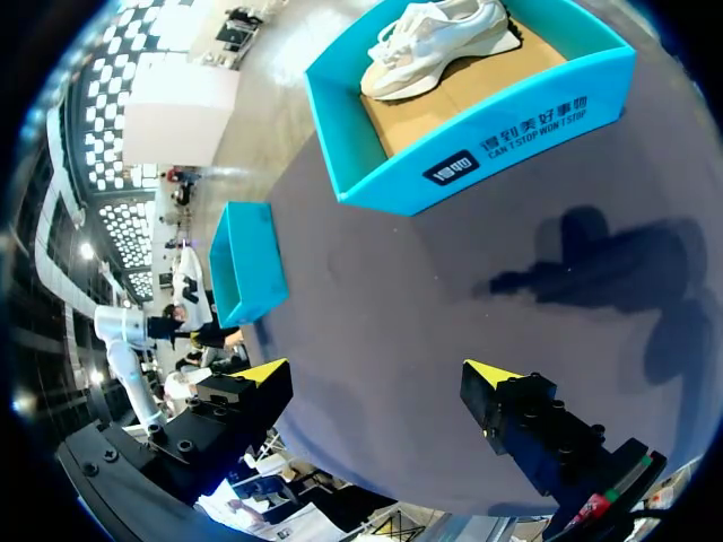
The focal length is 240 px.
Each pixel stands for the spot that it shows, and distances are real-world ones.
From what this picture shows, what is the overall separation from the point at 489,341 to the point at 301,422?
73.1cm

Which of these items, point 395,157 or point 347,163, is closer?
point 395,157

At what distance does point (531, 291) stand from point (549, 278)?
0.029m

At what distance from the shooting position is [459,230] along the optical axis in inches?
12.01

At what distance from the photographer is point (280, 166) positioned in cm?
216.4

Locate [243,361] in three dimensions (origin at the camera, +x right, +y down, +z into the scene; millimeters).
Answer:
(-2171, 1364, 3241)

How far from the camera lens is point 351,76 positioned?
1.055 ft

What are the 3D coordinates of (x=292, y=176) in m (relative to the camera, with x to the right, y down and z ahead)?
(-0.225, -0.267, 0.559)

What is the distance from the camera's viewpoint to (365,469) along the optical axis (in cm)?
50.1

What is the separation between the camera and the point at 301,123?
1893mm

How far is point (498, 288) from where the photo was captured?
0.278 metres

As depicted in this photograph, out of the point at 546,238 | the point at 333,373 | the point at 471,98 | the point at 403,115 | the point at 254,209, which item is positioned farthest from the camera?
the point at 254,209

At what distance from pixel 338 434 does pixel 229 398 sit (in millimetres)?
628

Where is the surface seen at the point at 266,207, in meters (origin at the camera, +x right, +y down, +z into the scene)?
(-0.335, -0.212, 0.638)

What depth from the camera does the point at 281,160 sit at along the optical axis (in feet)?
7.049

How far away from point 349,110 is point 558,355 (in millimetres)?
484

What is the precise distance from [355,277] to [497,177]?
29.6cm

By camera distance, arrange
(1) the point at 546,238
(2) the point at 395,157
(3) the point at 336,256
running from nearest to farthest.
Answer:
1. (2) the point at 395,157
2. (1) the point at 546,238
3. (3) the point at 336,256

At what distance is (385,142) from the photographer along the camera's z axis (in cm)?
35.5

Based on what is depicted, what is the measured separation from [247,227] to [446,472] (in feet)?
2.488

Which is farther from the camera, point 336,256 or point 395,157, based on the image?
point 336,256

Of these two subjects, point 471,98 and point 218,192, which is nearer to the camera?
point 471,98

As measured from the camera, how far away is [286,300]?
0.626 m
